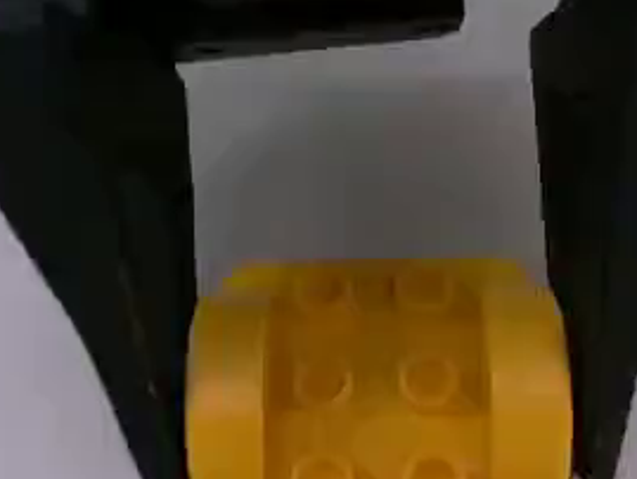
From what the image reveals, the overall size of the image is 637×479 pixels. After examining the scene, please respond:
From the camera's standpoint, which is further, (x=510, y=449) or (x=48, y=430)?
(x=48, y=430)

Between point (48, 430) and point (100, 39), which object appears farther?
point (48, 430)

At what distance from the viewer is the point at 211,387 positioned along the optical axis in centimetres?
13.4

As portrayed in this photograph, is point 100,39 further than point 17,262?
No

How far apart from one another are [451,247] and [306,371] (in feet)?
0.170

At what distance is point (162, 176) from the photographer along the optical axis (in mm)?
147

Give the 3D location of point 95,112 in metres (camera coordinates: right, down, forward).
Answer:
(-0.028, -0.016, 0.120)

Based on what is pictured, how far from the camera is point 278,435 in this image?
0.450 ft

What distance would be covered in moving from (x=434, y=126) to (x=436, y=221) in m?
0.024

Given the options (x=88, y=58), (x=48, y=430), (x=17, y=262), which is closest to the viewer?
(x=88, y=58)

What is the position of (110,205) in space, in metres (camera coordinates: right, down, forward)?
(-0.027, -0.004, 0.121)

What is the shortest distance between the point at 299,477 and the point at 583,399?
4.3cm

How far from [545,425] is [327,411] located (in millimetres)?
32

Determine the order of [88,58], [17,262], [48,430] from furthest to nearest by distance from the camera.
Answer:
[17,262] → [48,430] → [88,58]

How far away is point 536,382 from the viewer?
129 mm

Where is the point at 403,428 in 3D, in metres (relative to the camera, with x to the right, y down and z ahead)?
(0.013, 0.028, 0.137)

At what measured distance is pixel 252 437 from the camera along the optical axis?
0.434 feet

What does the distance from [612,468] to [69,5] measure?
10.2 cm

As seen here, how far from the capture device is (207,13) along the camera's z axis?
154mm

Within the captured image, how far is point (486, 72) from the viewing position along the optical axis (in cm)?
20.5

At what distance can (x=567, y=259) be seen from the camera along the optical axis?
0.146 m

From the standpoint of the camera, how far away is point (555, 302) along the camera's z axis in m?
0.142

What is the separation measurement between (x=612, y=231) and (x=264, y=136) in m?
0.095
